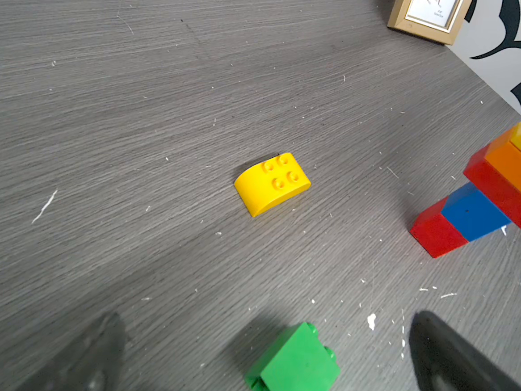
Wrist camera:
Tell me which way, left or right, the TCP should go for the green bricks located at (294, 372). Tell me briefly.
The green bricks located at (294, 372)? right.
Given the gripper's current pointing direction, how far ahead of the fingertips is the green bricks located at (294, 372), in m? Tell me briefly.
Estimated 0.034 metres.
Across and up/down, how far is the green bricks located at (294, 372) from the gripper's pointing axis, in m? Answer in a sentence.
You'd move 0.017 metres right and 0.080 metres down.
